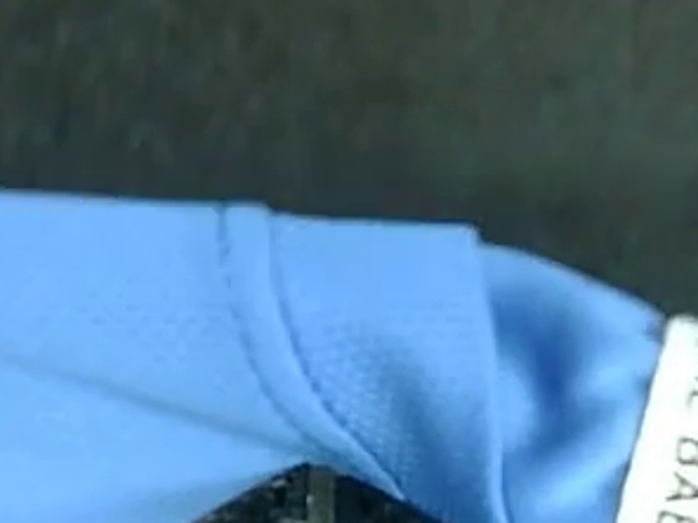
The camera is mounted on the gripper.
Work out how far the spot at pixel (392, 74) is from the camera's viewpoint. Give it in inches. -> 4.6 inches
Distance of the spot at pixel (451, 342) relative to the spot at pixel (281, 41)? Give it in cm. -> 3.7 centimeters
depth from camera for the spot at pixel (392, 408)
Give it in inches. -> 4.6 inches
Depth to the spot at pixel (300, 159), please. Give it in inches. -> 4.7 inches
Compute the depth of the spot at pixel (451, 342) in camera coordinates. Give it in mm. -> 114 millimeters
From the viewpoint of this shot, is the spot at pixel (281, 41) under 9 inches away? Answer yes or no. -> yes
